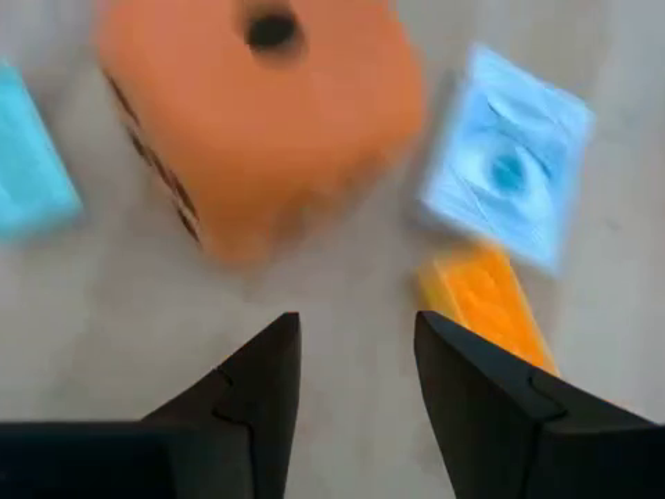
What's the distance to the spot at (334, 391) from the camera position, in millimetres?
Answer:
Maybe 178 millimetres.
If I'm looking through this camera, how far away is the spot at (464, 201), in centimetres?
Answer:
Estimated at 19.4 centimetres.
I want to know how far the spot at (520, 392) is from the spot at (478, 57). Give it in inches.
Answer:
About 7.6 inches.
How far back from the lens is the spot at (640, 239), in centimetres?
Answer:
That's 23.8 centimetres.
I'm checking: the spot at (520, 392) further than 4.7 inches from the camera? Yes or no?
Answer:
No.
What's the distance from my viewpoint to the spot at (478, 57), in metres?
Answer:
0.217 metres from the camera.
